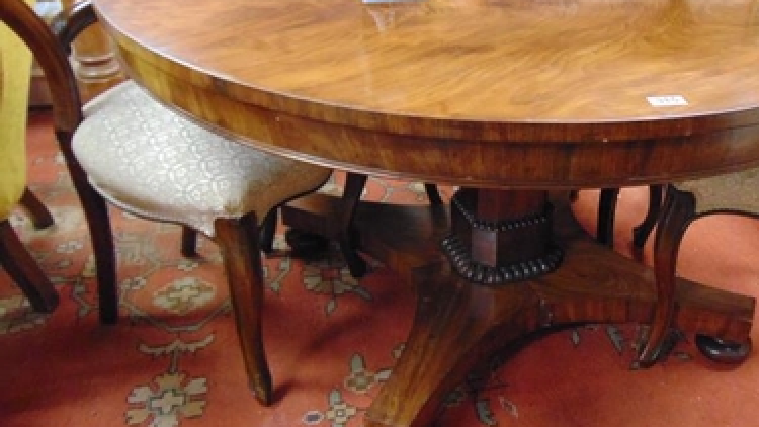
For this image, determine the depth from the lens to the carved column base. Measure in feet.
6

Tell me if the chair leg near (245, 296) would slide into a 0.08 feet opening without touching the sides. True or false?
false

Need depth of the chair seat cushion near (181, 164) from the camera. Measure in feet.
5

